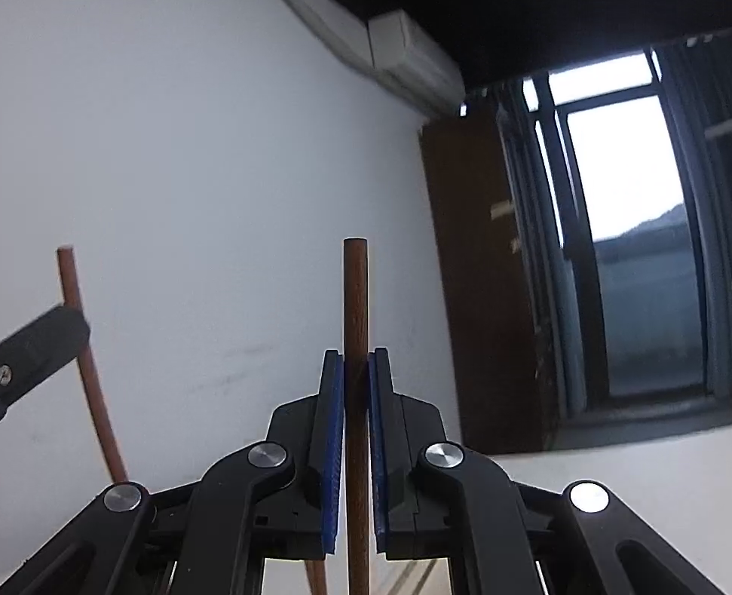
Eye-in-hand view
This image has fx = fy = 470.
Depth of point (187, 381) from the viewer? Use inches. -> 37.8 inches.
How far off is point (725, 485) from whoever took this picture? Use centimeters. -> 46.6 centimeters.
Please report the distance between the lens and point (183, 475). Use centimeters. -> 90.4 centimeters.
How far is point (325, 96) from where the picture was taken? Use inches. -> 62.2 inches.
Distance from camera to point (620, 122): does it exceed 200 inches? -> No.
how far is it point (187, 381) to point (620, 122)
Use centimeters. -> 299.8 centimeters.
